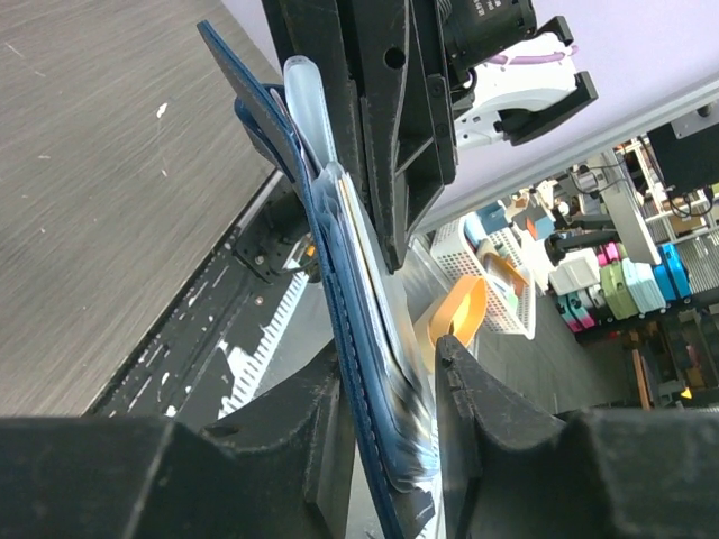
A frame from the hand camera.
estimated depth of pixel (x=127, y=156) = 21.8 inches
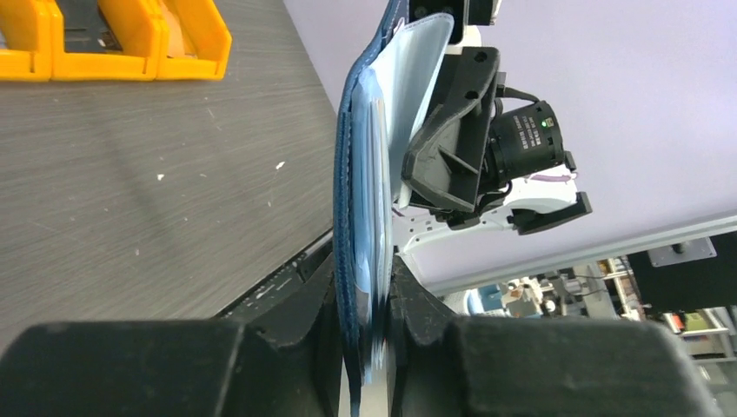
estimated depth of pixel (x=621, y=242) = 30.9 inches
